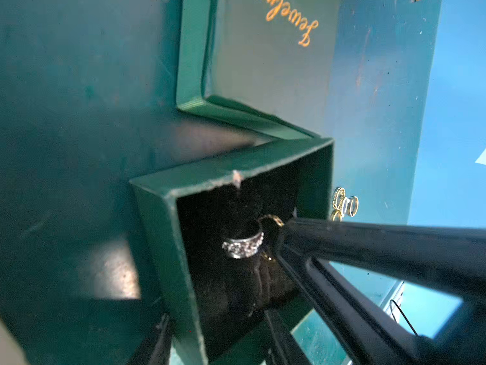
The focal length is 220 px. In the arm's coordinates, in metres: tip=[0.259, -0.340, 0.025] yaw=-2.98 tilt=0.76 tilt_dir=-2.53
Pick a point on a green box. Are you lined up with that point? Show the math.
Green box: at (252, 80)
Going straight down, the gripper lands at: (200, 294)
Offset right in the image ≈ 0.007 m
Offset up in the image ≈ 0.088 m
Image right, in the arm's axes = (cos(yaw), sin(yaw)) = (cos(-2.98), sin(-2.98)) = (-0.987, -0.161)
Image up, in the arm's axes = (-sin(yaw), cos(yaw)) = (0.161, -0.987)
Move = offset right · image right + offset up · image up = 0.007 · (-0.987, -0.161) + 0.088 · (0.161, -0.987) = (0.007, -0.088) m
Goal = tip + move = (0.259, -0.340) + (0.007, -0.088) = (0.266, -0.428) m
Length of the move = √(0.007² + (-0.088)²) = 0.088 m
Lined up (within 0.02 m)? 0.088 ≥ 0.02, so no
